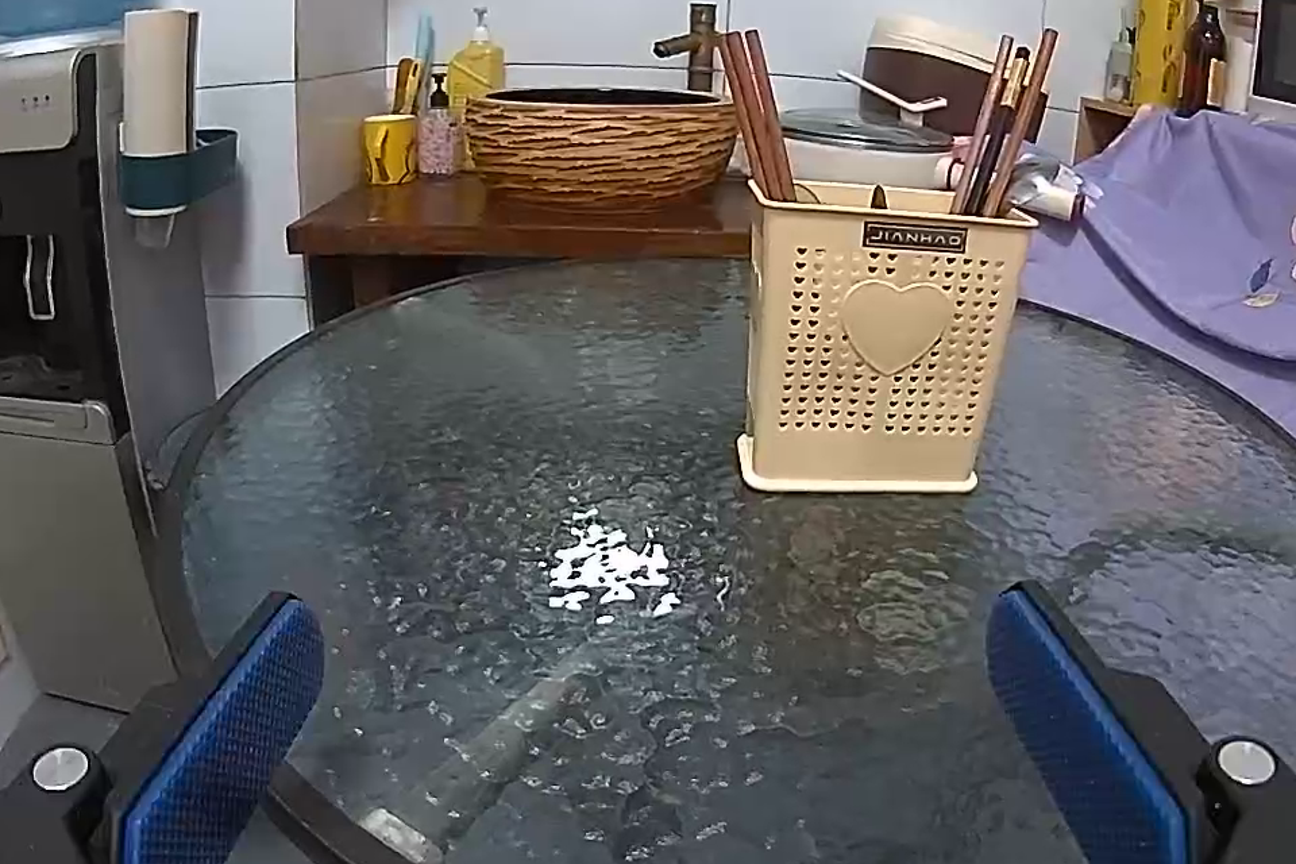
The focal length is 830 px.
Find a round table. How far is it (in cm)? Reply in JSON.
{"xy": [930, 797], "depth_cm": 24.4}
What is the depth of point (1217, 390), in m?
0.590
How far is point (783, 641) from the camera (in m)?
0.326
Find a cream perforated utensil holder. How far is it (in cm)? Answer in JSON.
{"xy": [882, 344], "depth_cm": 40.4}
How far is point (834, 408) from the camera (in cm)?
42.0
